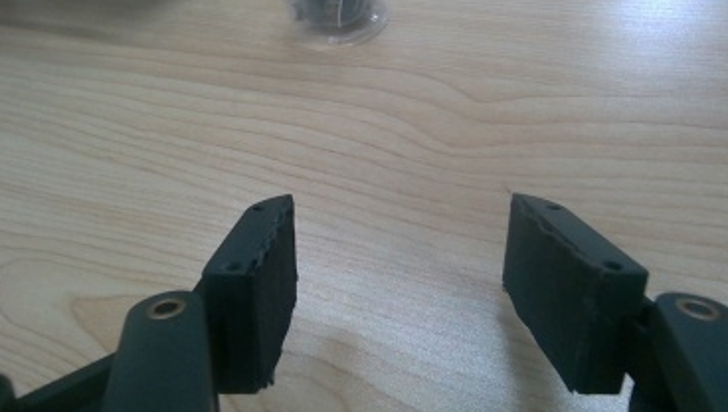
Could you tell me how far apart the spot at 463,0 and the spot at 226,70 really are? Give it in mm. Number only. 121
Guess how far the spot at 463,0 is from the lens. Give it in mm. Number only. 208
The spot at 641,232 vs the spot at 167,64: is the first one nearer the camera? yes
